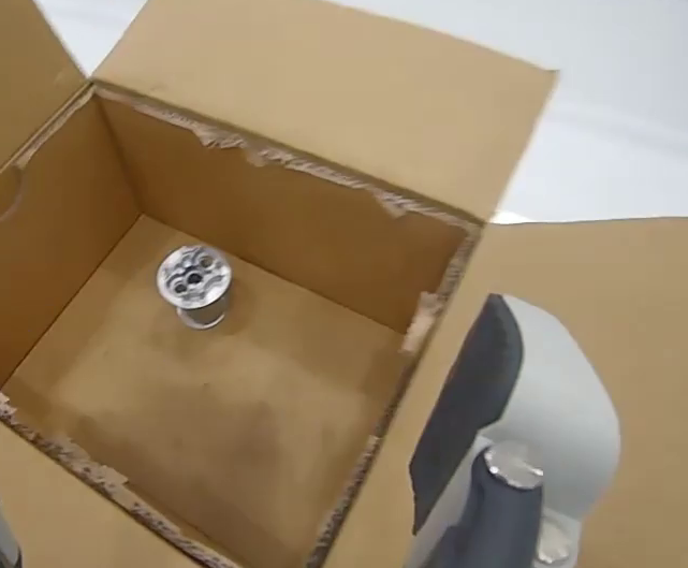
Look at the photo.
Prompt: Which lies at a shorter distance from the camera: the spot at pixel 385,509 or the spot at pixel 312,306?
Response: The spot at pixel 385,509.

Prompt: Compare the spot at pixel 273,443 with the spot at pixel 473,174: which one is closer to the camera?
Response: The spot at pixel 473,174.

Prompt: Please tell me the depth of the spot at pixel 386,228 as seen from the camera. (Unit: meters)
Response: 0.355 metres.

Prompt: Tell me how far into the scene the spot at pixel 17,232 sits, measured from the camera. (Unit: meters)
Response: 0.357 metres.

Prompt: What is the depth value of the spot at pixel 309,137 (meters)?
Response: 0.341 metres.

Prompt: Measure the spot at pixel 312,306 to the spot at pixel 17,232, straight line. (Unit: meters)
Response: 0.248 metres.

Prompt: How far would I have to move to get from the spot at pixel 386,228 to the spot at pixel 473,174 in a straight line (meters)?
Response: 0.062 metres.

